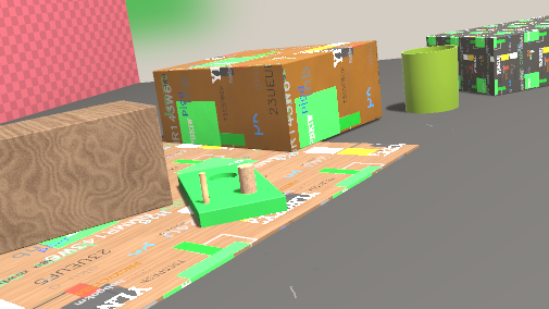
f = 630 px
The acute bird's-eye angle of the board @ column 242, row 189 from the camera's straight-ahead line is 14°.
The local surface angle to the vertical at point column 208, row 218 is 1°.
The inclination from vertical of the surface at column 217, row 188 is 90°.
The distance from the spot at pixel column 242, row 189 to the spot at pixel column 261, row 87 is 18.1 cm.
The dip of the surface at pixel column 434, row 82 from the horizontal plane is 89°.
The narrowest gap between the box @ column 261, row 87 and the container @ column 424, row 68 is 3.6 cm.
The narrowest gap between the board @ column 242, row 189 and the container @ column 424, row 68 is 25.3 cm.
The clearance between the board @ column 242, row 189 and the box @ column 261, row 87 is 7.0 cm.
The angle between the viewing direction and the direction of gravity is 77°.
